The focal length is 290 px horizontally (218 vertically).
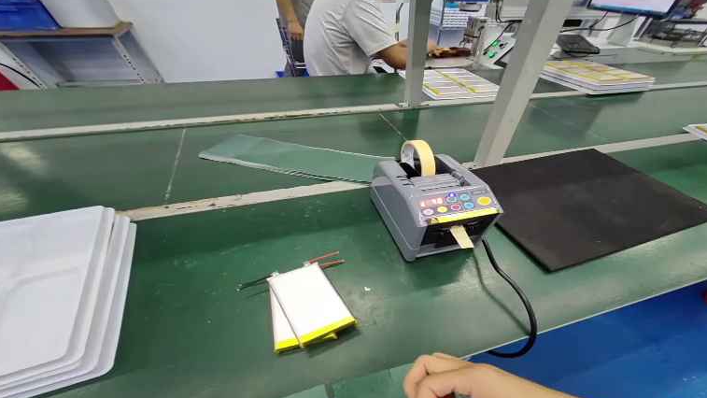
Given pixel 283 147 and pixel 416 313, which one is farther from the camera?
pixel 283 147

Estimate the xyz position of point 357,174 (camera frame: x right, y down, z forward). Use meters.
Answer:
(0.010, -0.061, 0.602)

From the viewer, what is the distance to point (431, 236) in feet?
1.148

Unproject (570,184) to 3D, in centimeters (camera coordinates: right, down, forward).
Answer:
(43.9, -4.2, 54.9)

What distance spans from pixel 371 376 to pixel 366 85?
4.682ft

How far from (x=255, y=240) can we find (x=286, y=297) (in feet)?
0.548

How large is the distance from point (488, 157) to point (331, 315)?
0.512 m

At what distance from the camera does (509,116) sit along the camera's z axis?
0.524m

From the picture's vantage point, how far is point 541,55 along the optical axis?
44.2cm

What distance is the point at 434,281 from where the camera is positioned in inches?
15.03

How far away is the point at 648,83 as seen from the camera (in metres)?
1.150

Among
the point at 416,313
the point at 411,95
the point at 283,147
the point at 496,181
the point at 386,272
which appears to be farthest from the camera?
the point at 411,95

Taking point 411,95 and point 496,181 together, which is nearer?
point 496,181

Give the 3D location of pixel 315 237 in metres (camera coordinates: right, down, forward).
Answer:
(-0.059, 0.082, 0.471)

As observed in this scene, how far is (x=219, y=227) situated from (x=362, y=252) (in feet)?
0.787

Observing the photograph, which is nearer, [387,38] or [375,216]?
[375,216]

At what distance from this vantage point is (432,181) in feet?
1.240

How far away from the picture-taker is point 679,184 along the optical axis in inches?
21.49

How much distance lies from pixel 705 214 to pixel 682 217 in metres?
0.061

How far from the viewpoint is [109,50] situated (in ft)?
9.216

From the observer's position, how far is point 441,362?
20.5 cm

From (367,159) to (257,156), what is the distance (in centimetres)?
24.4

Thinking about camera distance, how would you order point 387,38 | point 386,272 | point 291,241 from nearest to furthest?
point 386,272
point 291,241
point 387,38
